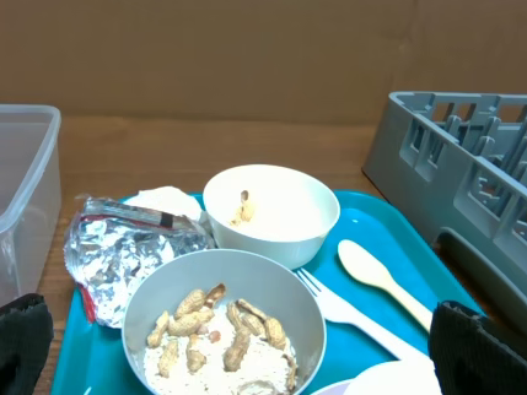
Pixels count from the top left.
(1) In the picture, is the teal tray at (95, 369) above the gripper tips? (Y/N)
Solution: N
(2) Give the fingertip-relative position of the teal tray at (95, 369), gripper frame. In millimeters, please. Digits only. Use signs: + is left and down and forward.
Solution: 92, 148, 100
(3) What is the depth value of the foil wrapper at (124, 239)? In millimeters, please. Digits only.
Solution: 290
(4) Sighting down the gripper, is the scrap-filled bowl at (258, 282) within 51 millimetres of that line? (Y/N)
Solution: N
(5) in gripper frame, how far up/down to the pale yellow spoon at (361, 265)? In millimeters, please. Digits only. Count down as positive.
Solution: 147
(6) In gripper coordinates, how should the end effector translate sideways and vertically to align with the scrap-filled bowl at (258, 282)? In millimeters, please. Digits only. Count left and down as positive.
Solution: -12, 122
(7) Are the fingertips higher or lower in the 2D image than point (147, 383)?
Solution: higher
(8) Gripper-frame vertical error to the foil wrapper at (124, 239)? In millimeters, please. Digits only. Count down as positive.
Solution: 98
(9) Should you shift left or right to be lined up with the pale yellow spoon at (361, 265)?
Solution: right
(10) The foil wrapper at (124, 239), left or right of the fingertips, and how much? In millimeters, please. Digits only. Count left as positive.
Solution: 85
